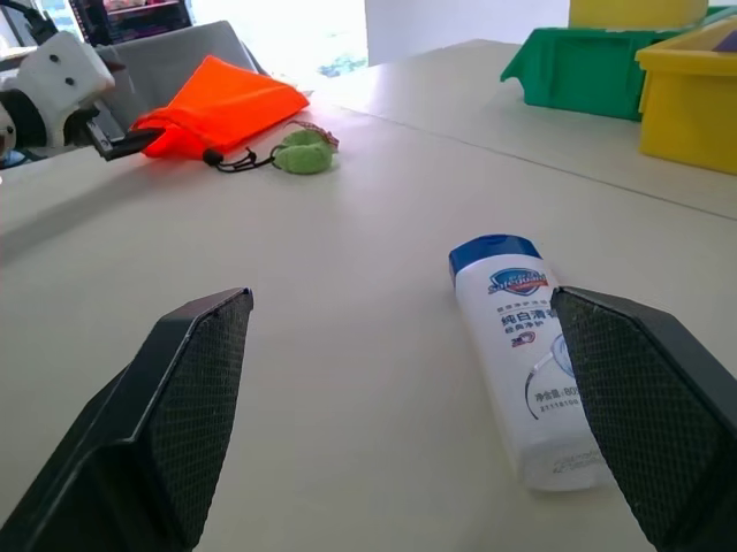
Q: I need to know if the spot at pixel (261, 197) is closer than 20 inches to the camera. Write 1 for yes and 0 for no.
A: 1
Q: What is the distance between the camera and the spot at pixel (551, 108)?
A: 18.8 inches
Q: What's the distance to the spot at pixel (677, 421) from the camera position?
A: 2.5 inches
Q: What's the z-distance of the spot at pixel (221, 78) from the camera?
A: 21.8 inches
Q: Is the spot at pixel (517, 352) nearer the camera than the spot at pixel (614, 343) is? Write 1 for yes and 0 for no.
A: 0
Q: How far is it from the spot at pixel (614, 343) over to the spot at pixel (590, 401)?
A: 0.6 inches
Q: Could you work out the distance between the spot at pixel (261, 197) and the spot at pixel (551, 108)?
A: 12.6 inches
